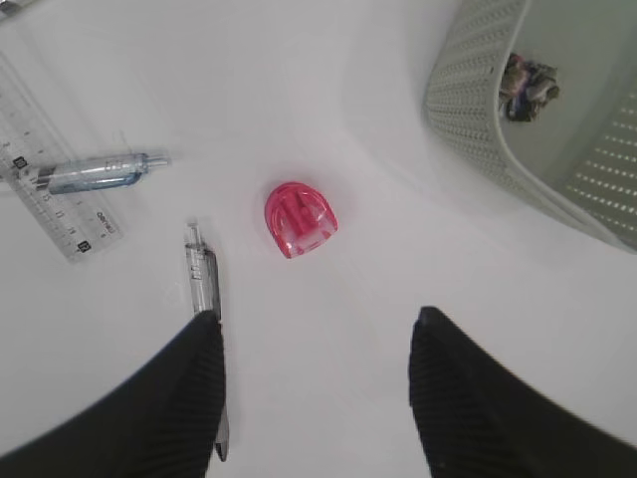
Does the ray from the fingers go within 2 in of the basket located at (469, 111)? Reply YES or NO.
NO
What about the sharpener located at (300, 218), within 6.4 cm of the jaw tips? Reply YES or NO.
NO
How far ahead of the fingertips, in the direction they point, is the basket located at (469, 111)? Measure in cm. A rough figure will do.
13 cm
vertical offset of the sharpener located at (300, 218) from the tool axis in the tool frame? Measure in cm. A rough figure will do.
4 cm down
